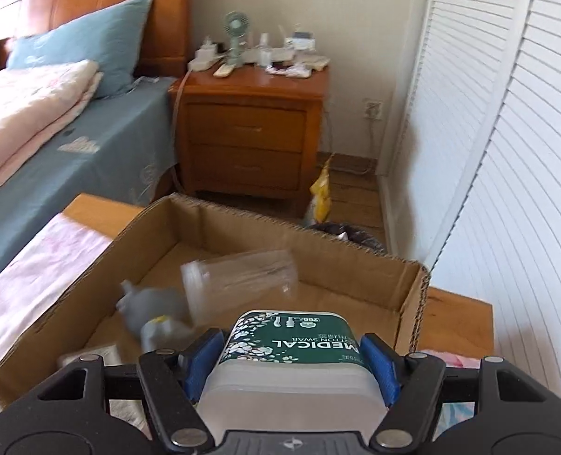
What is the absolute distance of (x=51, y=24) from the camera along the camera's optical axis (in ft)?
3.330

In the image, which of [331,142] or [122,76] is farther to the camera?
[331,142]

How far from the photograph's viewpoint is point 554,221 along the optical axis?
0.326 meters

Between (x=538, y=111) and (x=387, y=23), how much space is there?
0.948 m

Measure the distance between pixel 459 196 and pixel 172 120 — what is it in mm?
887

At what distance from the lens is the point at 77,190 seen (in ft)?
2.196

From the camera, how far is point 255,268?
0.273 m

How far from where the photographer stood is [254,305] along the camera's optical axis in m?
0.303

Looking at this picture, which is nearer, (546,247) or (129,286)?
(129,286)

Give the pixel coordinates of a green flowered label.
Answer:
(293, 348)

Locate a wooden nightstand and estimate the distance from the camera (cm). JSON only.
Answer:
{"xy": [253, 134], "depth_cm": 106.2}

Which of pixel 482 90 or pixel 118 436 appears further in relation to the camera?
pixel 482 90

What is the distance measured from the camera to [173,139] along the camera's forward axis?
1105 mm

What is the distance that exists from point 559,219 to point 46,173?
3.058 feet

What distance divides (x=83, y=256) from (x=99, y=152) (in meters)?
0.485

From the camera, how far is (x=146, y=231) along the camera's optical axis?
309mm

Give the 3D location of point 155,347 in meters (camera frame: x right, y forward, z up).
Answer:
(-0.087, 0.218, -0.081)

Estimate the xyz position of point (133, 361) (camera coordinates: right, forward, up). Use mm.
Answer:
(-120, 247, -106)

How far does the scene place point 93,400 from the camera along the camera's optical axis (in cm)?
6.2
